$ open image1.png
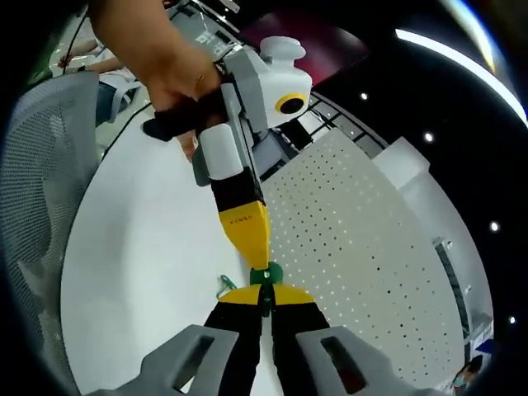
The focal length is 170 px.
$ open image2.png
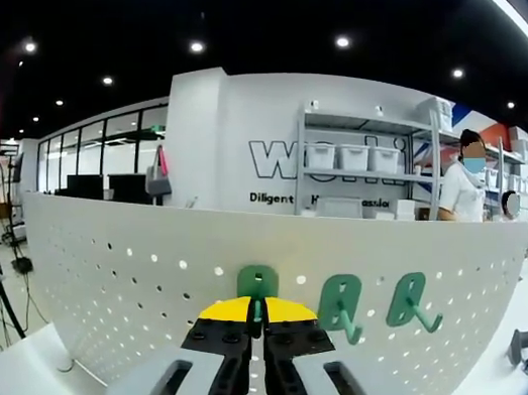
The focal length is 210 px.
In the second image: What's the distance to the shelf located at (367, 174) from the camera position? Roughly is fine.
183 centimetres
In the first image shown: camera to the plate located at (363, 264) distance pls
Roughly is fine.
28 centimetres
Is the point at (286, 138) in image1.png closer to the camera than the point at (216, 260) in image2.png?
no
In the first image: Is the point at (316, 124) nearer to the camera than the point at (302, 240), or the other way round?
the point at (302, 240)
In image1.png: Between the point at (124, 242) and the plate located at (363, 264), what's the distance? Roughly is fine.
41 centimetres
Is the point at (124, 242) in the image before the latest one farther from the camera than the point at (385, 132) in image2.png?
no
